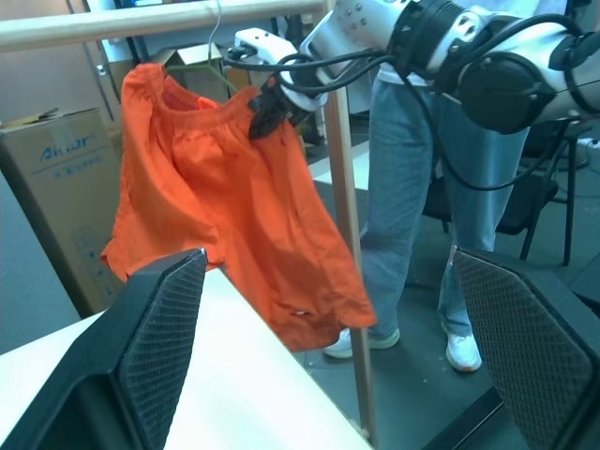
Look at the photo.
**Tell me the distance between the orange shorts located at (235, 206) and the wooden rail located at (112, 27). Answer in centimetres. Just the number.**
25

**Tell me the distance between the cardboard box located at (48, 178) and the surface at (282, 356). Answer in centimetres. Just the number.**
99

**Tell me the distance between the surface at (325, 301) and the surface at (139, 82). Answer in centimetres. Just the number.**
36

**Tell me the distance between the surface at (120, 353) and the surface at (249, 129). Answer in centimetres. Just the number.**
42

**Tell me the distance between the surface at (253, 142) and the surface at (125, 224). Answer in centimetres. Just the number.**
21

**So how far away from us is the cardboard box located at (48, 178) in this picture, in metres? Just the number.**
1.01

